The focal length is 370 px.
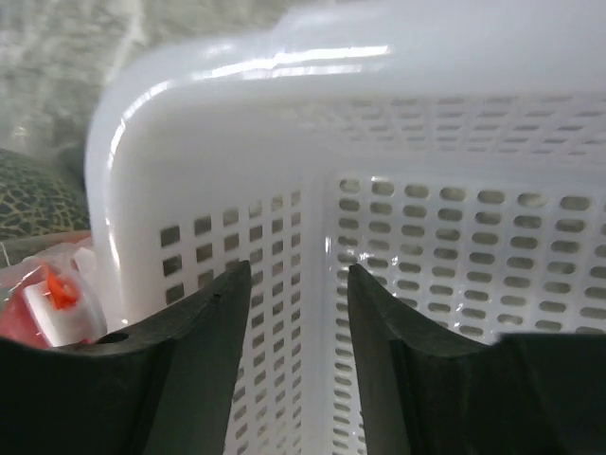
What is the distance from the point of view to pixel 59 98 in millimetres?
240

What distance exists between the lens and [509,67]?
0.213 ft

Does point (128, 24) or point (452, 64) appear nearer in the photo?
point (452, 64)

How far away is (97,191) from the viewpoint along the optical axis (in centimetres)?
10.1

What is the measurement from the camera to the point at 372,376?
0.09m

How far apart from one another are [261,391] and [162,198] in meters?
0.11

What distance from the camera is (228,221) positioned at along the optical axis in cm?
13.8

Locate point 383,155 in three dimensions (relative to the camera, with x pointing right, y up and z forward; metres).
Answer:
(0.033, 0.031, 0.168)

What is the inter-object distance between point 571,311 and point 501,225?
0.160ft

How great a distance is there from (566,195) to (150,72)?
6.18 inches

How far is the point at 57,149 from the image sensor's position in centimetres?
25.4

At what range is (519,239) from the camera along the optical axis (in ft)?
0.53

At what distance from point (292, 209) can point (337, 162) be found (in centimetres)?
3.1

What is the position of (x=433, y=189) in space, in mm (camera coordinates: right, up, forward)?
(55, 16, 168)

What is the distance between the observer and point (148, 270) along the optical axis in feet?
0.36

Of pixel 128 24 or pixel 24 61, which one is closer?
pixel 128 24

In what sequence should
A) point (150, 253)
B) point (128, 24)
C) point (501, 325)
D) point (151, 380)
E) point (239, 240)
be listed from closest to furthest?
point (151, 380), point (150, 253), point (239, 240), point (501, 325), point (128, 24)

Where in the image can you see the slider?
[62, 303]
